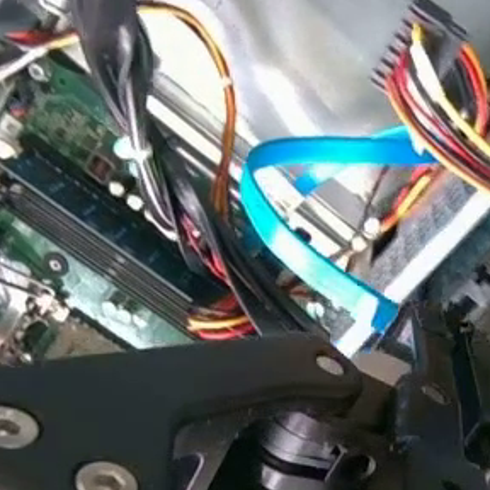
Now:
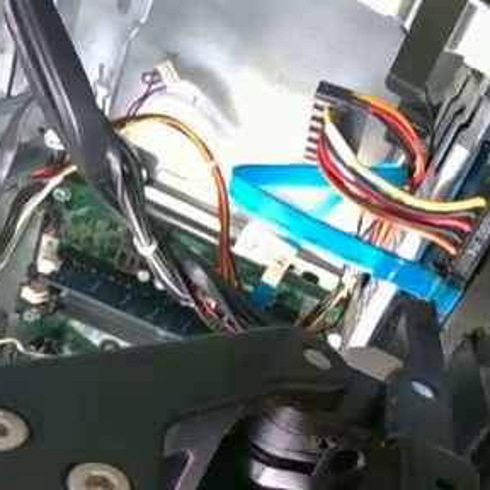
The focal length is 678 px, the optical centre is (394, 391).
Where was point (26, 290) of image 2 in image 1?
out of view
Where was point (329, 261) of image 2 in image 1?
[328, 222]
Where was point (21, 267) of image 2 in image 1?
out of view
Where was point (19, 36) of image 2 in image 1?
out of view
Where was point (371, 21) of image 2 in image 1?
out of view
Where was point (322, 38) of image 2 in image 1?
out of view
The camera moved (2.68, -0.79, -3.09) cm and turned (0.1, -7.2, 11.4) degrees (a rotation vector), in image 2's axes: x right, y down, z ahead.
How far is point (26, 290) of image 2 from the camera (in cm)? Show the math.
Same point in image 1: out of view, so can't triangulate
Depth ≈ 33.1 cm
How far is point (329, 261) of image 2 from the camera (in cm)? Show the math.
Same point in image 1: (328, 222)
Lens distortion: small
With the camera's turn undone = (328, 222) rotated by (-0.1, 7.2, -11.4) degrees = (381, 232)
Shift in x = 381 − 329 = 52 px
Pixels from centre = 381 − 394 = -13 px
Depth = (focal length × move right − pixels from centre × move ahead) ÷ shift = (678 × 2.68 − (-13) × (-3.09)) ÷ 52 = (1817.04 − 40.17) ÷ 52 = 1776.87 ÷ 52 = 34.2 cm
